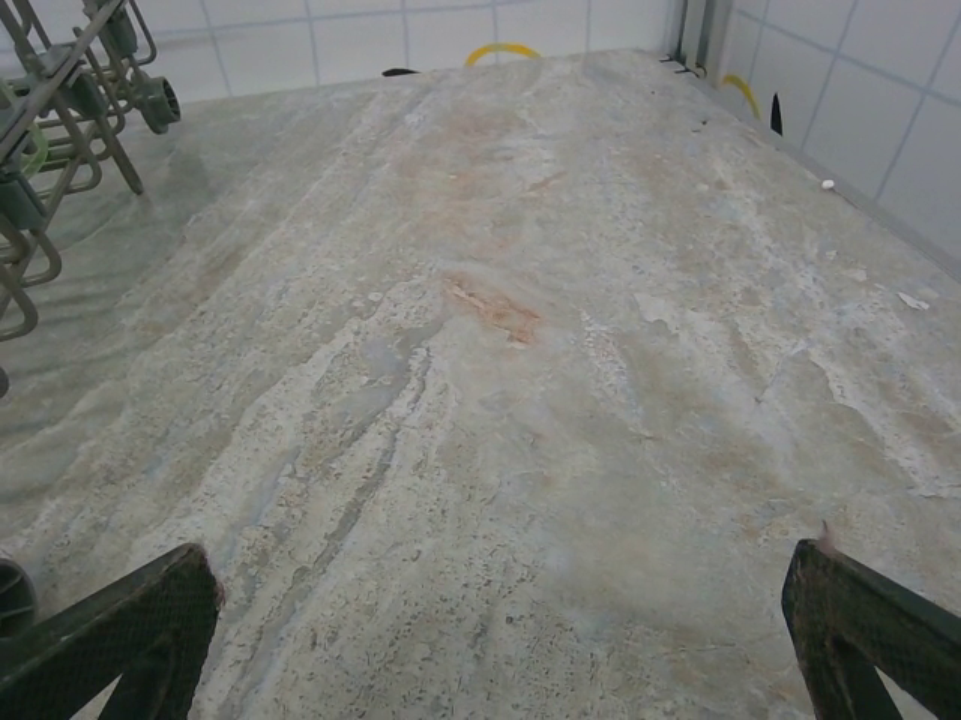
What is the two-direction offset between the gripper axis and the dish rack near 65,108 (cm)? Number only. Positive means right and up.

(-16.9, 6.2)

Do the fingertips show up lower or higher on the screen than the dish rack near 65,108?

lower

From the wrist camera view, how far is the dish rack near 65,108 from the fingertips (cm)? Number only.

25.1

